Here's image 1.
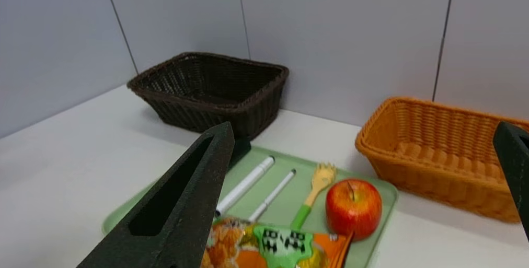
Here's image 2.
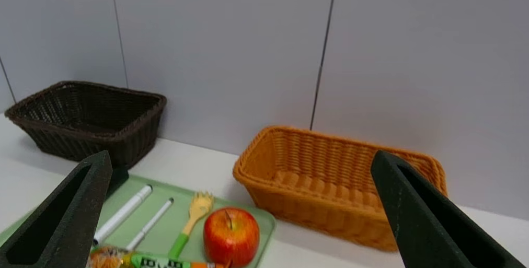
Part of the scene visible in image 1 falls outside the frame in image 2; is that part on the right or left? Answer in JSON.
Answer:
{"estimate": "left"}
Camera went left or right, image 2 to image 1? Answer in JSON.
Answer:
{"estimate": "left"}
